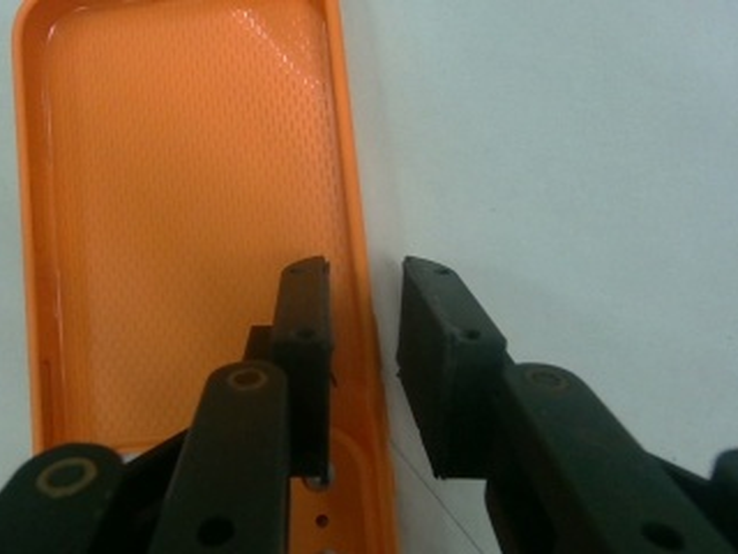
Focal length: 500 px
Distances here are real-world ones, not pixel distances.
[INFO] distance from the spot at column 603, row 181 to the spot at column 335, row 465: 8.8 centimetres
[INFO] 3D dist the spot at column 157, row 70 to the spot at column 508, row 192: 8.8 centimetres
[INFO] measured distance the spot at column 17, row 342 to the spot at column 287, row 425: 9.4 centimetres
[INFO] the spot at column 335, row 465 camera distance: 11.2 centimetres
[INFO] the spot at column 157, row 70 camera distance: 11.7 centimetres
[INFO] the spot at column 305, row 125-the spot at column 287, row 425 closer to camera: the spot at column 287, row 425
